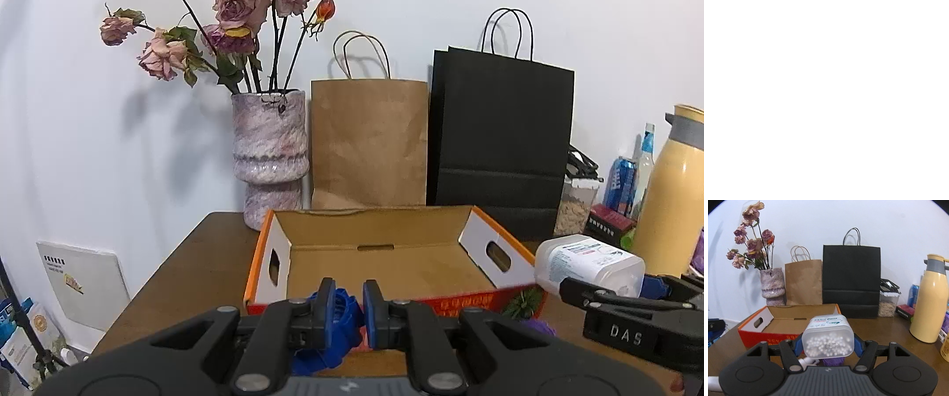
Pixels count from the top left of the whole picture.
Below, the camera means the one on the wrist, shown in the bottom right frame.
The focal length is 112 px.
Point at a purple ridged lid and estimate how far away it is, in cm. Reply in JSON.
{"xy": [833, 361], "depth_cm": 24.2}
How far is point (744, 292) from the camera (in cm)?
66.7
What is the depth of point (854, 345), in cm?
11.2
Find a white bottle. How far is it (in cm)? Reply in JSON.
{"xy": [808, 361], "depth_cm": 23.9}
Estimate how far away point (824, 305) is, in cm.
48.1
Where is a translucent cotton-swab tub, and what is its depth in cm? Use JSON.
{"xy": [828, 337], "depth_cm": 11.1}
